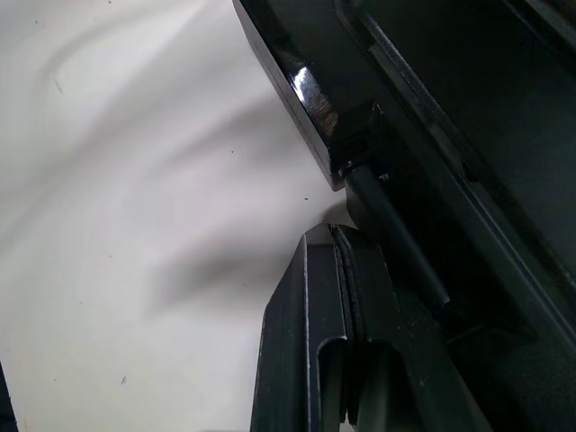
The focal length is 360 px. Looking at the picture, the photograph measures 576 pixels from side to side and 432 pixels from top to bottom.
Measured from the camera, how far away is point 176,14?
5.48 inches

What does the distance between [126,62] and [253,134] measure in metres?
0.06

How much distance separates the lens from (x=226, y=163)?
0.375 feet

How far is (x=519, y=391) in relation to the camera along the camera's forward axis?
2.47 inches

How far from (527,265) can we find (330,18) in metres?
0.07

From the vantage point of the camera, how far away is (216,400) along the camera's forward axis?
0.306ft

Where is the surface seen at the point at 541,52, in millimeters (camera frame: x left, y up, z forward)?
(-51, 32, 69)

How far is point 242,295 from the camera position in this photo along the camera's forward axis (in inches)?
3.97

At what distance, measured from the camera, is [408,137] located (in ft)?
0.23

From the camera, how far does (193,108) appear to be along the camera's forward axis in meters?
0.12

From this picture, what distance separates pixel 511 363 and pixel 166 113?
0.12 m

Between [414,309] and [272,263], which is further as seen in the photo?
[272,263]

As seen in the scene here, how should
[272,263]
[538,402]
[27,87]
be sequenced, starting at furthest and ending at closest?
[27,87] → [272,263] → [538,402]

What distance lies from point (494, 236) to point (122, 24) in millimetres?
153

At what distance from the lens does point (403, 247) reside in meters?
0.07

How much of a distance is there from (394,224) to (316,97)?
33 mm

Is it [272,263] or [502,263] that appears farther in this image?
[272,263]

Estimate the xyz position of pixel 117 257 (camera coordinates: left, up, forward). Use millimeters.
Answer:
(52, -13, 111)

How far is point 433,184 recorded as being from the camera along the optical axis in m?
0.07

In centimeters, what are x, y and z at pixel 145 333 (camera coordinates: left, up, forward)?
(4.0, -3.4, 10.3)

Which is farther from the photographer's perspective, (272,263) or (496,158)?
(272,263)

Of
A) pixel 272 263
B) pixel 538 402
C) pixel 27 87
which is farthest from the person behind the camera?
pixel 27 87

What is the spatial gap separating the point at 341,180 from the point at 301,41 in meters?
0.04
